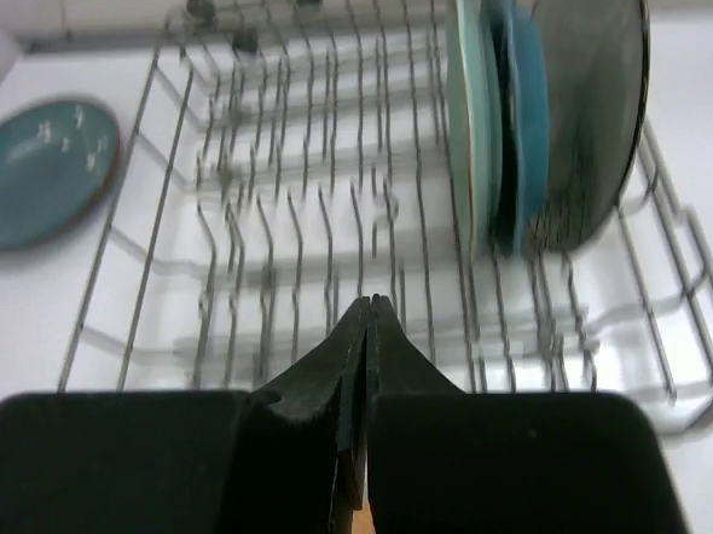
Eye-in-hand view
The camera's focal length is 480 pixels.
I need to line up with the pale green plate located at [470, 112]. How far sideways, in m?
right: 0.051 meters
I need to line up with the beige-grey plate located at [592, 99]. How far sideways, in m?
right: 0.119 meters
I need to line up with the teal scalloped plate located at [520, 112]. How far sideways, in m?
right: 0.076 meters
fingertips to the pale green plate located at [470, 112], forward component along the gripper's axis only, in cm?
around 14.3 centimeters
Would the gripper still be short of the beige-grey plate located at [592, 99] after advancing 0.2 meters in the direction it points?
no
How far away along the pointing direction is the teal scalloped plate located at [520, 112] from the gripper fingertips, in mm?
around 136 millimeters
